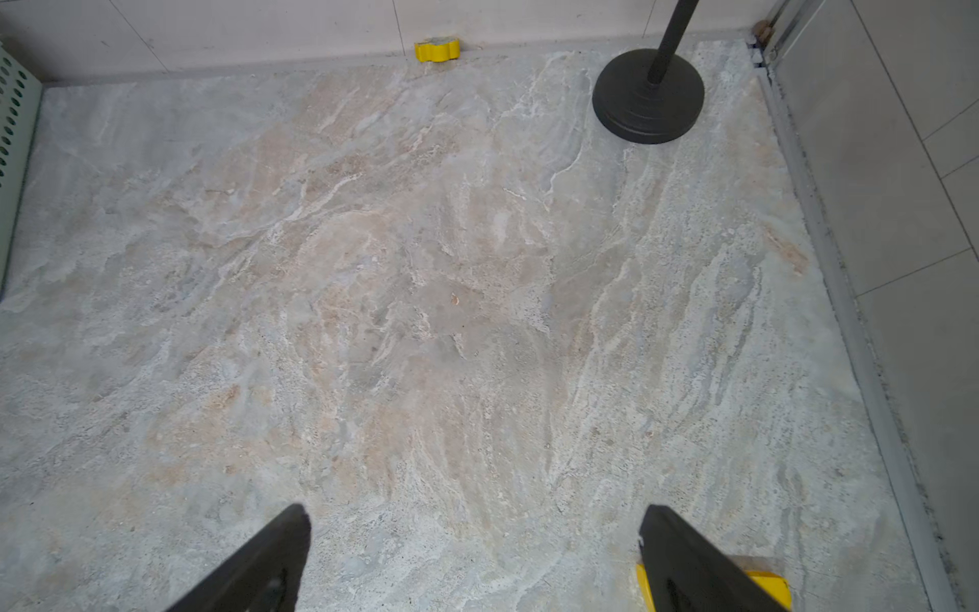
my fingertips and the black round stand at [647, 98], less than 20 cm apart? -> No.
